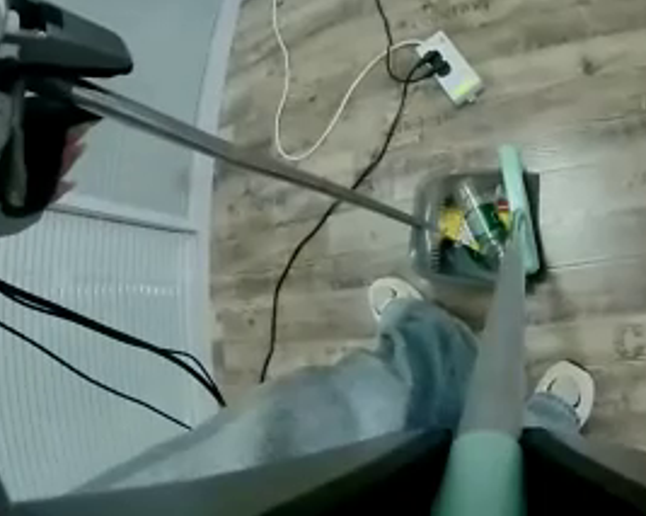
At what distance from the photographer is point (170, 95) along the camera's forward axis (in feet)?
4.33

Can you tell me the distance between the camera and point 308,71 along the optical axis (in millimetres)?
1151

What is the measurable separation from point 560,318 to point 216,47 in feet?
5.18

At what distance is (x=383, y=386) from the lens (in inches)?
13.69

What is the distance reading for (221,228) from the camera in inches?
52.07

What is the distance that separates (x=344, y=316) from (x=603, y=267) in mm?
625

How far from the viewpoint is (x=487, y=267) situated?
696 mm

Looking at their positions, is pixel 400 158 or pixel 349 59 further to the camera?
pixel 349 59

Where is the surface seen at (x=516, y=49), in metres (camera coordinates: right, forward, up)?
(0.415, 0.717, 0.509)

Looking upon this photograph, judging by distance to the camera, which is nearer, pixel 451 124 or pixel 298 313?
pixel 451 124

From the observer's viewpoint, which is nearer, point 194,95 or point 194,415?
point 194,415

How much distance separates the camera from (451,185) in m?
0.76

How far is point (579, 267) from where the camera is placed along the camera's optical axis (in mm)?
588

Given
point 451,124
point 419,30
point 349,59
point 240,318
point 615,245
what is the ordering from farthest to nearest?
point 240,318 → point 349,59 → point 419,30 → point 451,124 → point 615,245

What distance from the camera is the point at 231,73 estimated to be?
1.44 metres

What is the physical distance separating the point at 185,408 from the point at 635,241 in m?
1.35

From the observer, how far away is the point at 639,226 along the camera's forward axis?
51.3 cm

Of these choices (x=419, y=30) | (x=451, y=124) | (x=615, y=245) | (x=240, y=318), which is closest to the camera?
(x=615, y=245)

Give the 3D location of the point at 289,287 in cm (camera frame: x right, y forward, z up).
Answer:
(-9.5, 108.3, -8.0)

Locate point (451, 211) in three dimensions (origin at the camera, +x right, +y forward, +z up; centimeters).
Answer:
(26.3, 74.4, 10.0)

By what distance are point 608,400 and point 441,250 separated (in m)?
0.47

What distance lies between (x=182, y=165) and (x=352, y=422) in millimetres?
1242

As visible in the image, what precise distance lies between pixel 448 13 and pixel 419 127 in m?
0.35
